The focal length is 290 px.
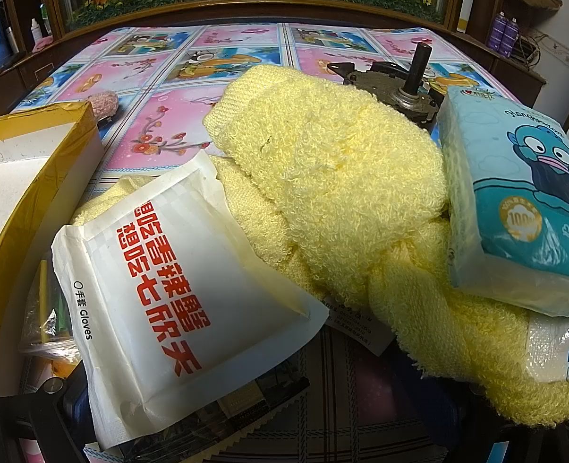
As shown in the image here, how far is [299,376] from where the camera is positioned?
96 millimetres

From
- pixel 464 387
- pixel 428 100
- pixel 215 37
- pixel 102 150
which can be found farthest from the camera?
pixel 215 37

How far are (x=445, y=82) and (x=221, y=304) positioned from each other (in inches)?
15.61

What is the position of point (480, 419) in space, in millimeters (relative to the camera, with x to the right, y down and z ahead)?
(50, 45, 49)

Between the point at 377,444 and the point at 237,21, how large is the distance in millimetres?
644

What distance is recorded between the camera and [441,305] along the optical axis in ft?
0.204

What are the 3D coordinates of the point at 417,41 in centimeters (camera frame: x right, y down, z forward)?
(24.6, -34.7, 40.8)

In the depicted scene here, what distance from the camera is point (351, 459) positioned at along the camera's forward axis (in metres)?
0.081

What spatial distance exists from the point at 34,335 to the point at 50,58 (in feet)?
4.913

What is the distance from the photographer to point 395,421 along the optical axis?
0.090 meters

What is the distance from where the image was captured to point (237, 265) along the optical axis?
3.30 inches

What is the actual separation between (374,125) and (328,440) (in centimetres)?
10.7

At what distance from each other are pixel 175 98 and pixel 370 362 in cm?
25.8

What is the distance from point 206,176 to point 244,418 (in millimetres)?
84

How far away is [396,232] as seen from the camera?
70mm

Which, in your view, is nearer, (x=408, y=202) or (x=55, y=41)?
(x=408, y=202)

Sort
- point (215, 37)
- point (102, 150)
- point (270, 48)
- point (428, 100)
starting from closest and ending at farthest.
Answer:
point (428, 100), point (102, 150), point (270, 48), point (215, 37)

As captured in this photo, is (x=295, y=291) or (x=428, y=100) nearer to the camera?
(x=295, y=291)

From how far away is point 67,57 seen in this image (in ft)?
2.920

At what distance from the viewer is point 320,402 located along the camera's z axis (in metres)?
0.096

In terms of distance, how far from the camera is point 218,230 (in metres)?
0.090

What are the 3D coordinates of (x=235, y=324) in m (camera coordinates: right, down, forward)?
(-0.013, 0.025, 0.075)

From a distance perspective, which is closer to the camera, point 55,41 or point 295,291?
point 295,291
